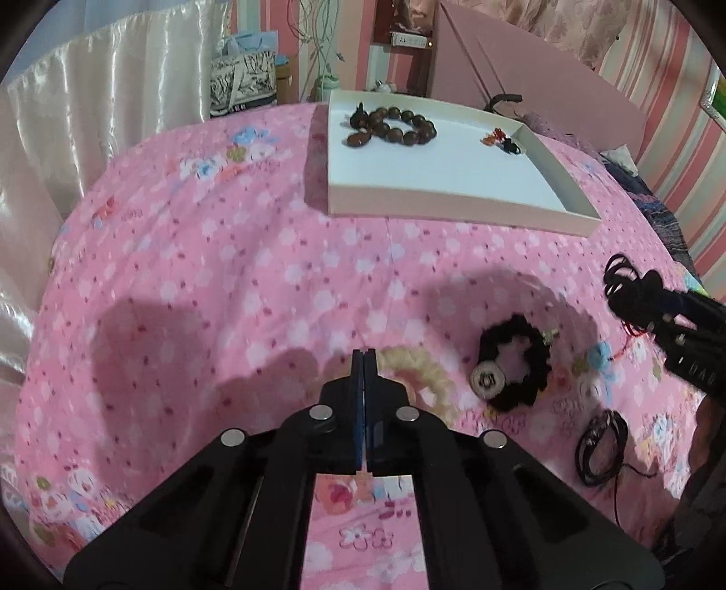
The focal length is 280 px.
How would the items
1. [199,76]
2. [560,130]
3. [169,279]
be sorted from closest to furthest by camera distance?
[169,279]
[199,76]
[560,130]

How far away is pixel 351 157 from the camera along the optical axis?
0.934 feet

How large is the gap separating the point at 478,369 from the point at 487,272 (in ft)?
0.29

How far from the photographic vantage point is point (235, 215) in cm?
21.9

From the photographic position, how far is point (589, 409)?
0.518 ft

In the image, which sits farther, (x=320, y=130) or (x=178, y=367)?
(x=320, y=130)

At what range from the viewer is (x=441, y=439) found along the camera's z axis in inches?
2.52

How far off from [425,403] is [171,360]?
16.8 centimetres

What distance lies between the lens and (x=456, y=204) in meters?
0.23

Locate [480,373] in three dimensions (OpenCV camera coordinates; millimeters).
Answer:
(76, 55, 164)

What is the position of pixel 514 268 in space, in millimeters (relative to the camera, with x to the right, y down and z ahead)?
(136, -19, 226)

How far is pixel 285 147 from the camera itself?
282mm

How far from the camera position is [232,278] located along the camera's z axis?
18.8 centimetres

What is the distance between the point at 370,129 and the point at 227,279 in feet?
0.83

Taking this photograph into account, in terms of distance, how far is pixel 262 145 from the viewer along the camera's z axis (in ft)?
0.92

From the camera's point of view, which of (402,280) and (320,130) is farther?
(320,130)

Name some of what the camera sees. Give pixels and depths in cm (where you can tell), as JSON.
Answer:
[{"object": "pink floral bedspread", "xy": [227, 272], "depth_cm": 19.1}, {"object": "shallow white tray", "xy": [453, 204], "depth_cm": 22.8}, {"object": "brown bead bracelet", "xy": [395, 126]}, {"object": "cream scrunchie", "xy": [422, 376], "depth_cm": 16.9}, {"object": "black scrunchie", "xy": [514, 369], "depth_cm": 17.5}]

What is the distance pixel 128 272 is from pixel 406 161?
300 millimetres
